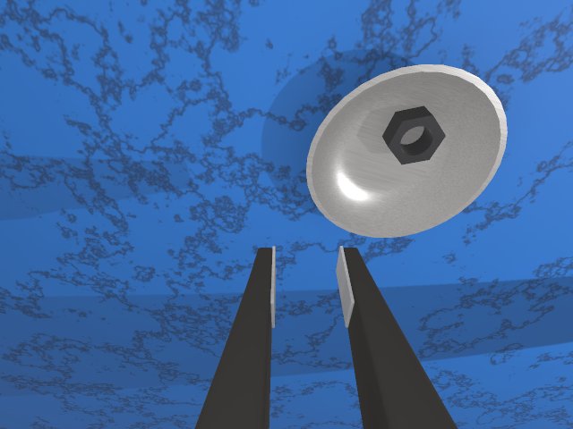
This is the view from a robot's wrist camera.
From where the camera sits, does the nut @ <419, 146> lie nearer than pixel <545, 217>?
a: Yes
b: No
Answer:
a
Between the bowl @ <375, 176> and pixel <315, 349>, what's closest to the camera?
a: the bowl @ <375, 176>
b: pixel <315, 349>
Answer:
a
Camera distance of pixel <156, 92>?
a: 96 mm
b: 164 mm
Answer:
b
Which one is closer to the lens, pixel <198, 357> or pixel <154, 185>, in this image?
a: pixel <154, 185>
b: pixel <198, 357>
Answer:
a
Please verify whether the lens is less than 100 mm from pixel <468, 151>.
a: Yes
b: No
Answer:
b
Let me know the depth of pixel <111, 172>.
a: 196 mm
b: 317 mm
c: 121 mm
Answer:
a
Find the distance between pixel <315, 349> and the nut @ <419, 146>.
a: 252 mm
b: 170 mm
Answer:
a
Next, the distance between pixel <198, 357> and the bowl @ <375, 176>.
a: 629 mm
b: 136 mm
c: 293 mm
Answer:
c
